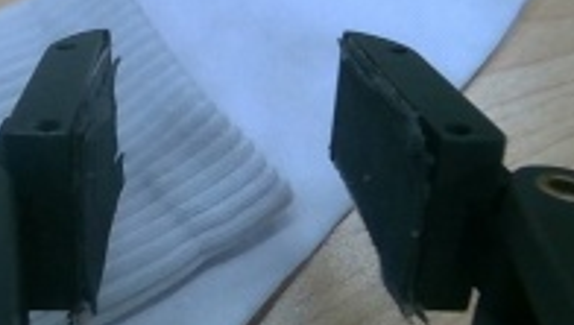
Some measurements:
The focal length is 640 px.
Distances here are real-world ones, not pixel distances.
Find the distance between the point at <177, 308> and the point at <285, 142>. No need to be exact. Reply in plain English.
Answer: Estimated: 42 millimeters.
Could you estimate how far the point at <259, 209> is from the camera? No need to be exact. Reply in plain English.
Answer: Estimated at 131 millimeters.
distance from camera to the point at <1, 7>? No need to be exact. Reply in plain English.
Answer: It's roughly 146 millimeters from the lens.
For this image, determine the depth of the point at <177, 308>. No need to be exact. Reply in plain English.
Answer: It's roughly 122 millimeters from the lens.
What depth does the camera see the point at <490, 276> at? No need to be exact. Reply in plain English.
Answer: The camera is 82 millimeters from the point at <490, 276>.
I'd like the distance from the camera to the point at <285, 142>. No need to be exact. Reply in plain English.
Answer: Roughly 139 millimeters from the viewpoint.
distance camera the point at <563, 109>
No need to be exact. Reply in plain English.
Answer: It's about 149 millimeters away.
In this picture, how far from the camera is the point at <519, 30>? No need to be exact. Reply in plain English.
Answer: About 157 millimeters.
